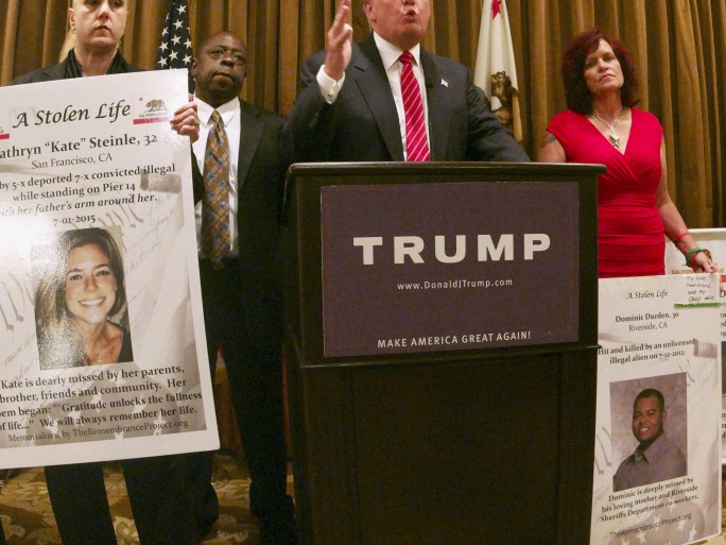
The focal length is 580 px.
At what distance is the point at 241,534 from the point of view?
1860 millimetres

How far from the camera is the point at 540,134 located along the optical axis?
2.88m

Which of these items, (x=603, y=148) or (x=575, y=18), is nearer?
(x=603, y=148)

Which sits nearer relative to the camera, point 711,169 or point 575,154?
point 575,154

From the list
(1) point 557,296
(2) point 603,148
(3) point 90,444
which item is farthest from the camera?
(2) point 603,148

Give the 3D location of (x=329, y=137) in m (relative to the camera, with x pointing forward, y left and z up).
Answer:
(1.39, 0.08, 0.32)

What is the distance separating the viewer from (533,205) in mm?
893

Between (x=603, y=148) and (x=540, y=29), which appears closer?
(x=603, y=148)

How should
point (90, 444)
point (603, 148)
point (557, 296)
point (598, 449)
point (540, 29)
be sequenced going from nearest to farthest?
point (557, 296) → point (90, 444) → point (598, 449) → point (603, 148) → point (540, 29)

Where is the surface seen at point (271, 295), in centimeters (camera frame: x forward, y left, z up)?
(169, 26, -7)

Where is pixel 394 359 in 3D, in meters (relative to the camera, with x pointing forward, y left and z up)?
(0.87, -0.05, -0.13)

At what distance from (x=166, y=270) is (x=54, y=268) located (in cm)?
21

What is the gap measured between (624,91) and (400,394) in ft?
5.84

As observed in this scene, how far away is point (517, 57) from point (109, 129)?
7.59 feet

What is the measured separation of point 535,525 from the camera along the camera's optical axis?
0.93 meters

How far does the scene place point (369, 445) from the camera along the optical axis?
2.89 ft

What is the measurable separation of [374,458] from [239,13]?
2.39 metres

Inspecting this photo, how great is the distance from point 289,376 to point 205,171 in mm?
701

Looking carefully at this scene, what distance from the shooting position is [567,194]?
0.91 m

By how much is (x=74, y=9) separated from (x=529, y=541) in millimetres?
1620

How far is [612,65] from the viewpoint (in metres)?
2.07

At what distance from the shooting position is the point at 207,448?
1.15 meters

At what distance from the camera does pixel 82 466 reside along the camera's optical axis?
1335 mm
